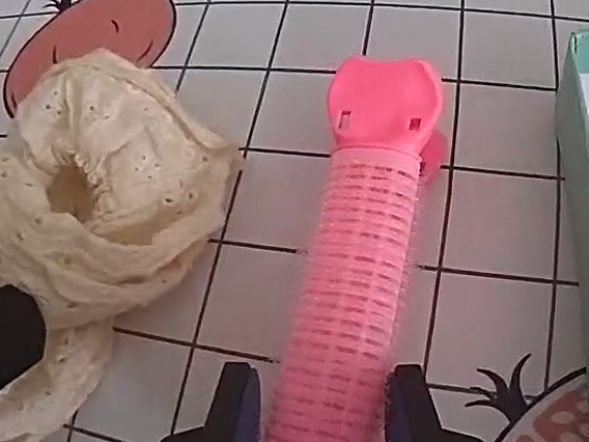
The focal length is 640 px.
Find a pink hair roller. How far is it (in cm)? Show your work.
Pixel: (323, 431)
Edges: (303, 282), (401, 300)
Size in the image = √((401 - 303)² + (300 - 282)²) = 100 px
True size ≈ 2.1 cm
Distance = focal length × true size / size in the image = 640 × 2.1 / 100 = 13.4 cm
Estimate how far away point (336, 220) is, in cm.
14.1
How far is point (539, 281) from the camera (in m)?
0.152
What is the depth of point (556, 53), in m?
0.181
